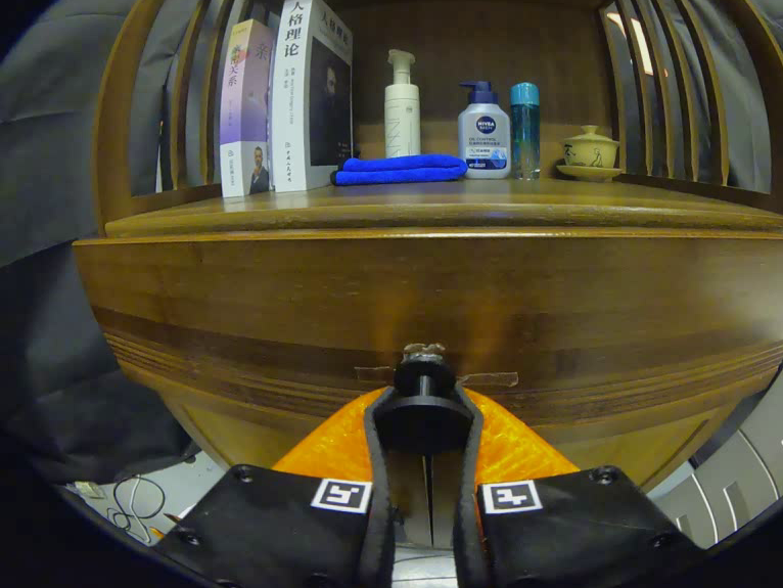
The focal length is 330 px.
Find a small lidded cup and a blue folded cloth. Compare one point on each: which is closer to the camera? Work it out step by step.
Small lidded cup: pixel (591, 150), depth ≈ 35.8 cm
Blue folded cloth: pixel (400, 170), depth ≈ 32.4 cm
Comparison: 32.4 < 35.8
Closer to the camera: blue folded cloth
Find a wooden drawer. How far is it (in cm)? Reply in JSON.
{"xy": [446, 310], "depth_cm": 15.2}
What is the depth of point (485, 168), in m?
0.367
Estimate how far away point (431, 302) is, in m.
0.151
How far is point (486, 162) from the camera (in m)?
0.365
